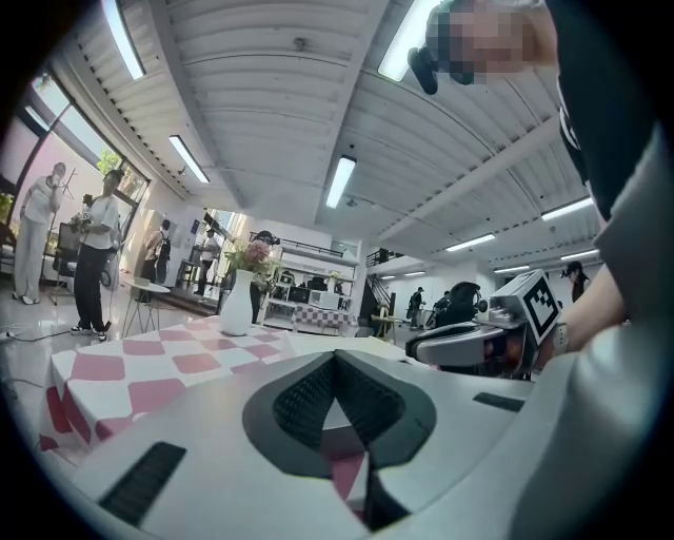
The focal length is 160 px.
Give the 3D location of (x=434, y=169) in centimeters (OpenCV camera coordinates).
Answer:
(140.7, -144.2, 187.6)

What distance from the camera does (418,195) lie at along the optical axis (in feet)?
8.300

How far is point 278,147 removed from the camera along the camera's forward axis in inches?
77.22

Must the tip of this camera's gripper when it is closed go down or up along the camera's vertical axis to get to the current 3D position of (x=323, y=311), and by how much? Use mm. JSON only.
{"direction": "down", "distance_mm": 539}

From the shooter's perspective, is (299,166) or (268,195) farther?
(268,195)

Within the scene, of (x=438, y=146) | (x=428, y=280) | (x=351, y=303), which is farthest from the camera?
(x=428, y=280)

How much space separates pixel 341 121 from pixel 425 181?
161.4 centimetres

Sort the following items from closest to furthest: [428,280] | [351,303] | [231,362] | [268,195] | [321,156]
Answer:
[231,362] < [321,156] < [268,195] < [351,303] < [428,280]

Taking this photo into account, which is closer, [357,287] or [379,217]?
[379,217]

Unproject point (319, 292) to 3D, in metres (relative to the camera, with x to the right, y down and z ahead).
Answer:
(-0.279, 0.378, 2.448)

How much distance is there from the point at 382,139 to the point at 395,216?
6.339 feet

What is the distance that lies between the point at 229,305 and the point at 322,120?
2.191 m

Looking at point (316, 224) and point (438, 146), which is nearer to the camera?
point (438, 146)

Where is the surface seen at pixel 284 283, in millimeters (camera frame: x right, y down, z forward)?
(-1113, 312, 3255)

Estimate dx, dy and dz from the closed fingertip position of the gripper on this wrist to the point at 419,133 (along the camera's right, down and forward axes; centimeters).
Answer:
(96.7, -165.9, 131.1)

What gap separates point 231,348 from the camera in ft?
1.083

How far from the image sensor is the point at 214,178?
8.867 feet

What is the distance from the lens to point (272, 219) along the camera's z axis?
3934 millimetres

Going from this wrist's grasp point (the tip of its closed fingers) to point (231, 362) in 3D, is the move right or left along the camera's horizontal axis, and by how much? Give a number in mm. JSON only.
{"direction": "left", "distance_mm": 233}

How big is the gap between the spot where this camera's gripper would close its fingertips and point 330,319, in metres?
2.120

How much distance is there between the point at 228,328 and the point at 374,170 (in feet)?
8.688

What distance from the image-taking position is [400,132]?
58.46 inches

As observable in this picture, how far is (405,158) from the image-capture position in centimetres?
185.6

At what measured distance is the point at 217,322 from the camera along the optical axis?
19.16 inches

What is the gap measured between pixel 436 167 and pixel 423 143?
453 mm

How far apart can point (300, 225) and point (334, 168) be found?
2092mm

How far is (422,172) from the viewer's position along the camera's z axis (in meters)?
2.001
